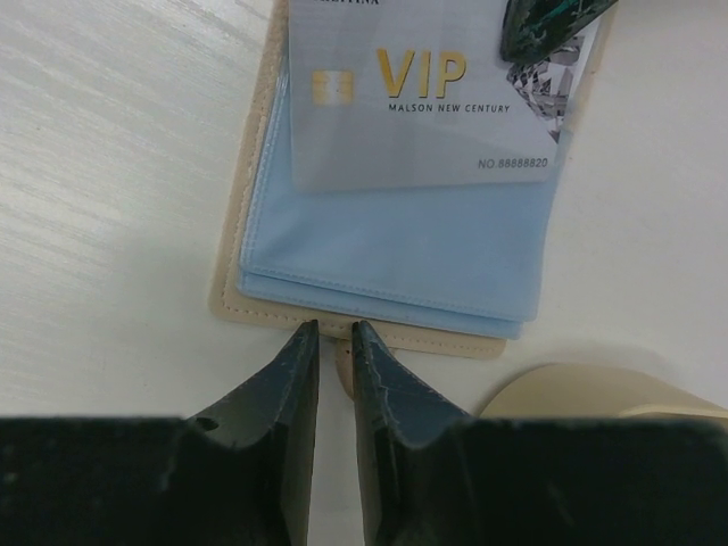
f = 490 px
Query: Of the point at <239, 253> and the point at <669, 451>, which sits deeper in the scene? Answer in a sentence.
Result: The point at <239, 253> is more distant.
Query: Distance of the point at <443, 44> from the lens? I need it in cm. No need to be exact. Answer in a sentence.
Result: I'd say 14 centimetres.
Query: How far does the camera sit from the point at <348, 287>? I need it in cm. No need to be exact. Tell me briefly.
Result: Roughly 15 centimetres.
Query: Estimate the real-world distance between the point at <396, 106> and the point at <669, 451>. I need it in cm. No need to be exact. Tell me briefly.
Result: roughly 12 centimetres
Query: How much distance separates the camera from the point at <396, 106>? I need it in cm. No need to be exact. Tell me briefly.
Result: Depth: 14 centimetres.
